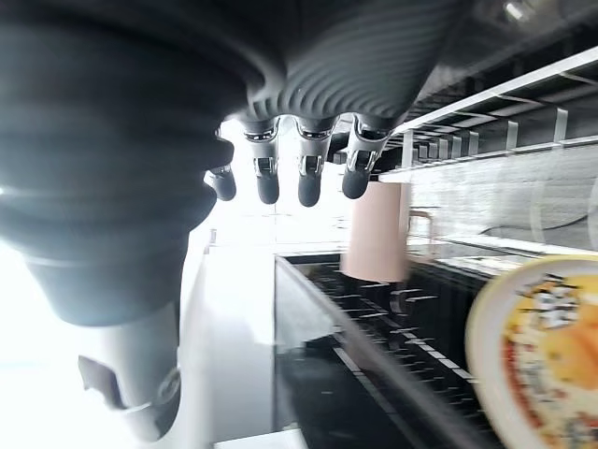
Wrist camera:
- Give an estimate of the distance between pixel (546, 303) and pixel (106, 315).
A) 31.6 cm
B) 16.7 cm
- A) 31.6 cm
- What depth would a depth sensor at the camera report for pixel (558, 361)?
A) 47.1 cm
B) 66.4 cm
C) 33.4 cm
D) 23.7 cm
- D) 23.7 cm
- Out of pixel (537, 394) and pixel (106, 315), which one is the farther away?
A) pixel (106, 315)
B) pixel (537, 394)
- B) pixel (537, 394)
